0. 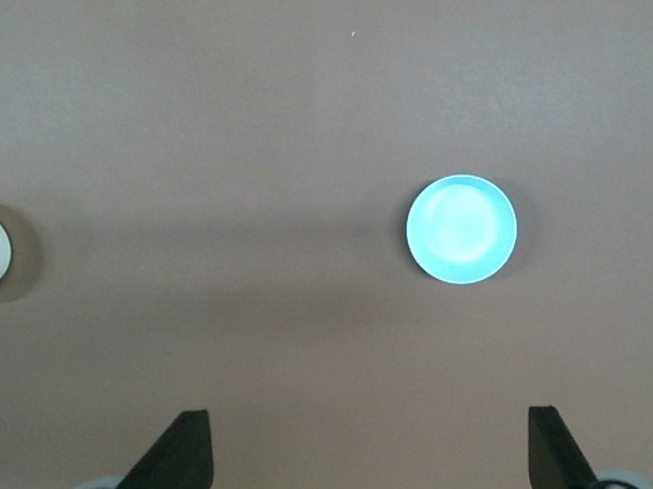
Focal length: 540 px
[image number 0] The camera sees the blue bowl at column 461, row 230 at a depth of 62.3 centimeters.
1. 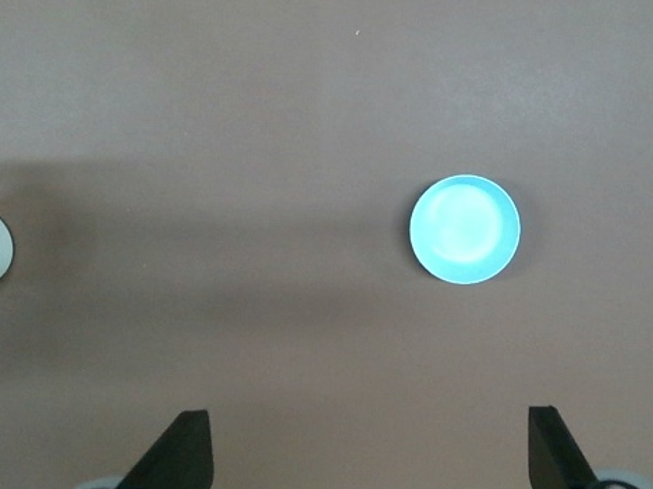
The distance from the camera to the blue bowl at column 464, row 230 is 62.2 centimeters.
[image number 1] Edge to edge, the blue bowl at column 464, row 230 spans 12.5 centimeters.
